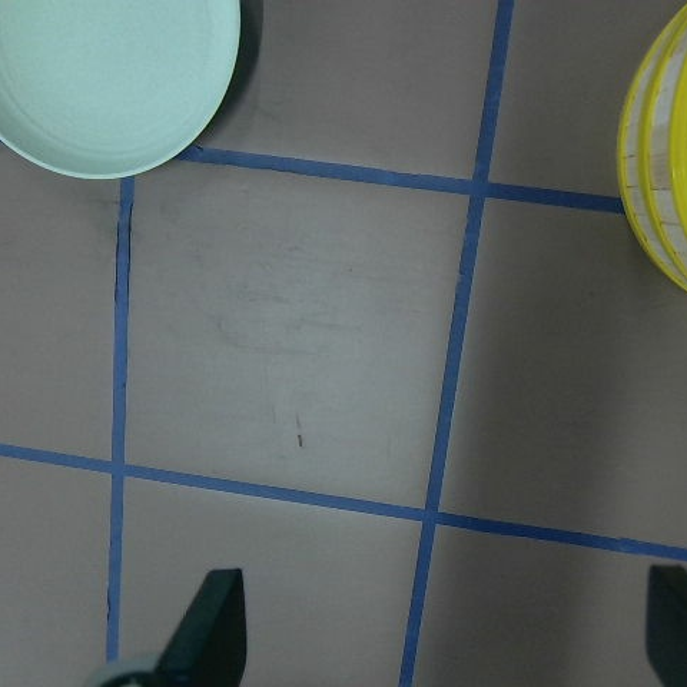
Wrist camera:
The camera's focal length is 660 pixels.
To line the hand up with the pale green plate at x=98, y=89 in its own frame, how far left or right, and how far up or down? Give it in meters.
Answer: Left by 0.210 meters and up by 0.199 meters
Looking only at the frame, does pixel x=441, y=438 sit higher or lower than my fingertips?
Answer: Higher
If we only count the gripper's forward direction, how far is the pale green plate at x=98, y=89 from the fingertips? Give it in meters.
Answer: 0.307 meters
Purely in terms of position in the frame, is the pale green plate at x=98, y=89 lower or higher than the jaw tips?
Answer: Higher
